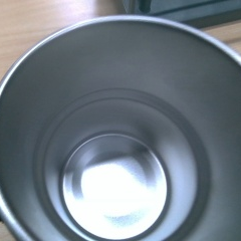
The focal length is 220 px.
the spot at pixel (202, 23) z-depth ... 7 inches.
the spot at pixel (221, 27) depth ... 8 inches.
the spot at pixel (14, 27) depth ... 7 inches.
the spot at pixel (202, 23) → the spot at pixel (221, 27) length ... 1 inch.
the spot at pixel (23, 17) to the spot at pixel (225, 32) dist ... 7 inches.
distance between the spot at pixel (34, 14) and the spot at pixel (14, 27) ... 1 inch.
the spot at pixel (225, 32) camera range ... 8 inches.
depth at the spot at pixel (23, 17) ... 8 inches.
